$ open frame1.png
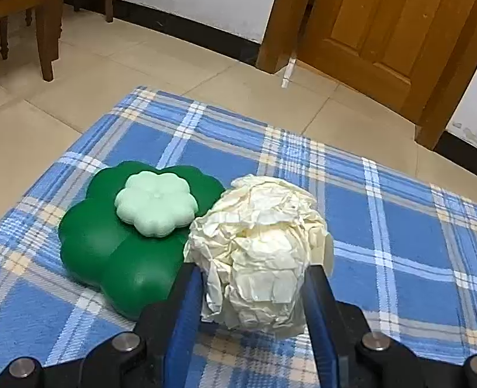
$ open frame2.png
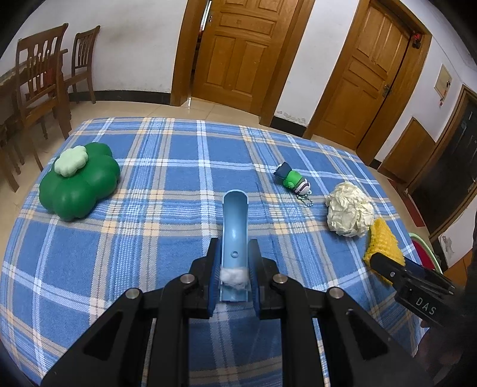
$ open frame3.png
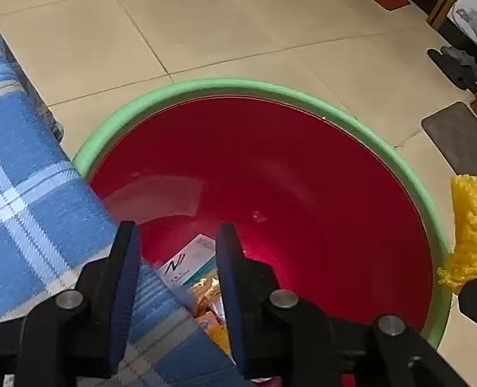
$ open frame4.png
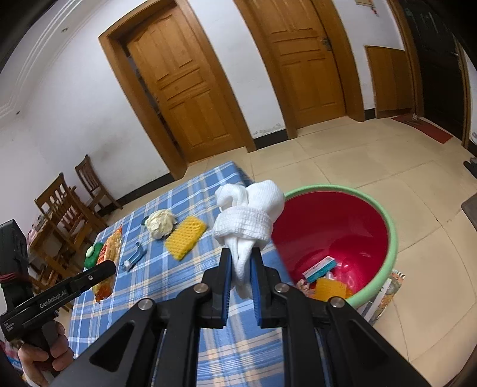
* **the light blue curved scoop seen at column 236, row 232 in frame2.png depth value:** 11.9 cm
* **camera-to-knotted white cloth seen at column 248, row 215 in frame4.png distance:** 11.4 cm
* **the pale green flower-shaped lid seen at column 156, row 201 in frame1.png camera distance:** 16.1 cm
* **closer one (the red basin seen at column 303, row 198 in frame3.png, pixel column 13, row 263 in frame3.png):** pixel column 13, row 263 in frame3.png
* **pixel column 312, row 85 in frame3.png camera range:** 111.8 cm
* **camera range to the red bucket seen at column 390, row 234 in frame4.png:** 18.3 cm
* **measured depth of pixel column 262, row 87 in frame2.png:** 152.5 cm
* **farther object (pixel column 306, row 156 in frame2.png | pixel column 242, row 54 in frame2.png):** pixel column 242, row 54 in frame2.png
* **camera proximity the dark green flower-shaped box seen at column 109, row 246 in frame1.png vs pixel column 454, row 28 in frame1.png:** the dark green flower-shaped box seen at column 109, row 246 in frame1.png
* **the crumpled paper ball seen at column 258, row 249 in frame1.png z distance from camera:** 11.4 cm
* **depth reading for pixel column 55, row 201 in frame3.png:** 14.0 cm
